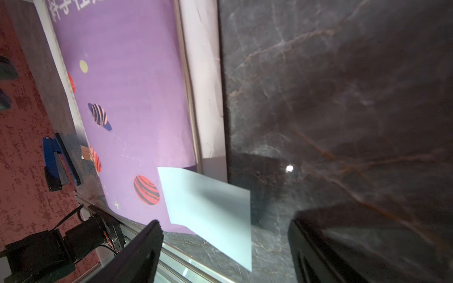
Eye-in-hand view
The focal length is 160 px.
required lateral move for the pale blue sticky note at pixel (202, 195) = left
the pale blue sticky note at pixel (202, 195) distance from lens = 129 millimeters
